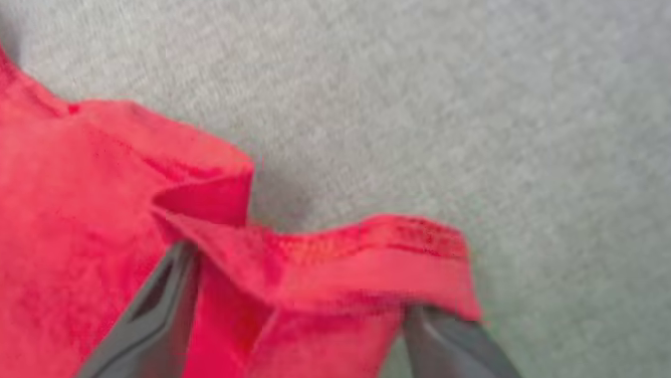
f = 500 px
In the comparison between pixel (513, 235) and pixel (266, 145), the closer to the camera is pixel (513, 235).
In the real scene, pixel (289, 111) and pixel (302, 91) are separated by 7 millimetres, point to point.
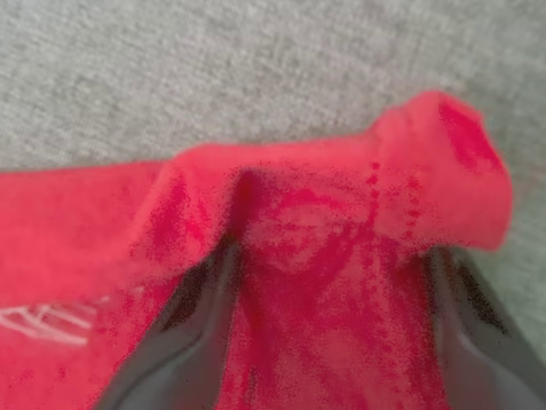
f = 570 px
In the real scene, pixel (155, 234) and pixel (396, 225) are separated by 40 millimetres, point to point.
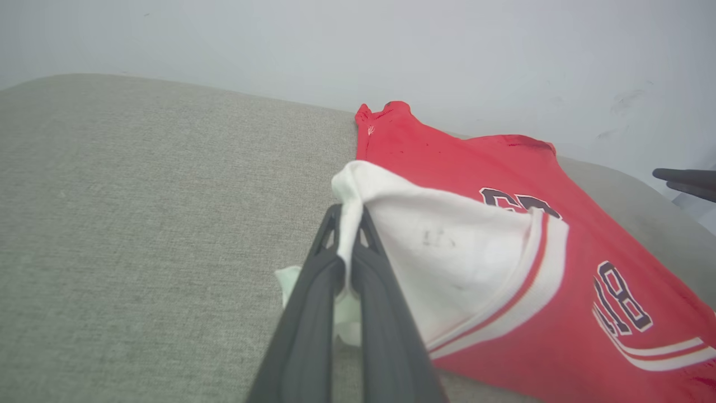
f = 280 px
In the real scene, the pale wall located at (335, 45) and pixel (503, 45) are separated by 335 millimetres, point to point.
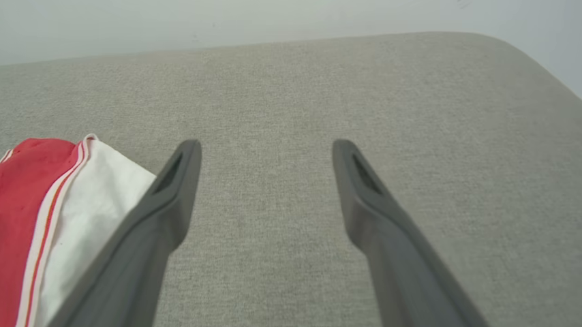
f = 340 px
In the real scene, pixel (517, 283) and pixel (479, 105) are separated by 179 millimetres, point to point.
